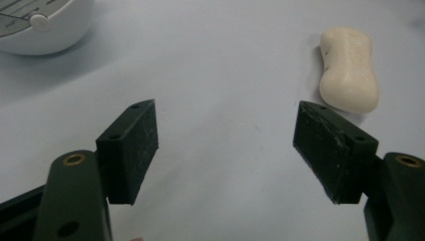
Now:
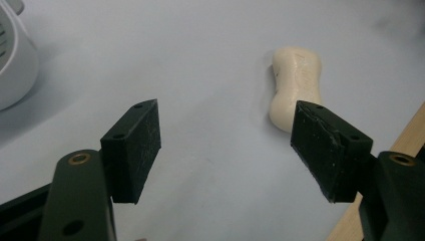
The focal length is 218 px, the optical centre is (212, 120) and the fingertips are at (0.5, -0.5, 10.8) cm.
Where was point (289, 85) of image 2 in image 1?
[343, 61]
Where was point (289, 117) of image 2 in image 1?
[343, 92]
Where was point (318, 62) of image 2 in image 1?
[369, 41]
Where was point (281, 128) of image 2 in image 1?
[330, 103]
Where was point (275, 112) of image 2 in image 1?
[325, 88]
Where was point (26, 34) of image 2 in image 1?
out of view
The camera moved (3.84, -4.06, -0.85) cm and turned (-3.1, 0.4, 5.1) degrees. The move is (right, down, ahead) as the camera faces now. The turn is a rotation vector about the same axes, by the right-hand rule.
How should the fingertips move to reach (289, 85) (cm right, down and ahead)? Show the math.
Same point in image 1: (343, 61)
Lens distortion: small
Corrected for the turn = (343, 61) rotated by (3.1, -0.4, -5.1) degrees = (337, 37)
Parallax in x = 337 - 289 = 48 px
Pixels from centre = 337 - 212 = 125 px
Depth = (focal length * move right - pixels from centre * move ahead) / parallax = (218 * 3.84 - 125 * (-0.85)) / 48 = (837.12 - (-106.25)) / 48 = 943.37 / 48 = 19.7 cm
Right of the camera = (x - centre x) * depth / focal length = (289 - 212) * 19.7 / 218 = 7.0 cm
Down from the camera = (y - centre y) * depth / focal length = (85 - 120) * 19.7 / 218 = -3.2 cm
From the fingertips = (right, down, depth) - fingertips = (7.0, -3.2, 19.7) - (0.5, -0.5, 10.8) = (6.5, -2.7, 8.9) cm
Between the fingers? no
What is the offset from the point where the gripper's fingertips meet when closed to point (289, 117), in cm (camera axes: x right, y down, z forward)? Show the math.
Same point in image 1: (343, 92)
Lens distortion: small
Corrected for the turn = (343, 92) rotated by (3.1, -0.4, -5.1) degrees = (339, 68)
Parallax in x = 339 - 289 = 50 px
Pixels from centre = 339 - 212 = 127 px
Depth = (focal length * move right - pixels from centre * move ahead) / parallax = (218 * 3.84 - 127 * (-0.85)) / 50 = (837.12 - (-107.95)) / 50 = 945.07 / 50 = 18.9 cm
Right of the camera = (x - centre x) * depth / focal length = (289 - 212) * 18.9 / 218 = 6.7 cm
Down from the camera = (y - centre y) * depth / focal length = (117 - 120) * 18.9 / 218 = -0.3 cm
From the fingertips = (right, down, depth) - fingertips = (6.7, -0.3, 18.9) - (0.5, -0.5, 10.8) = (6.2, 0.2, 8.1) cm
Between the fingers? no
